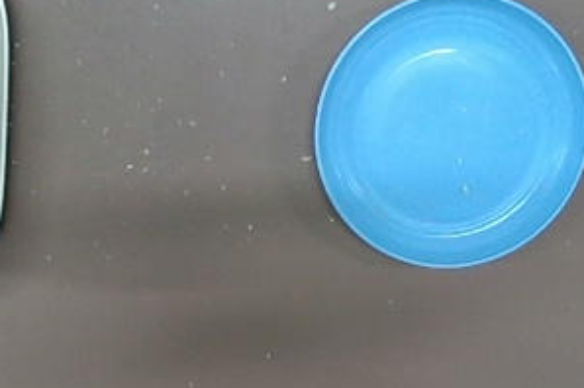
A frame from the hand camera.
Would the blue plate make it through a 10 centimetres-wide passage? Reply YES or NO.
NO.

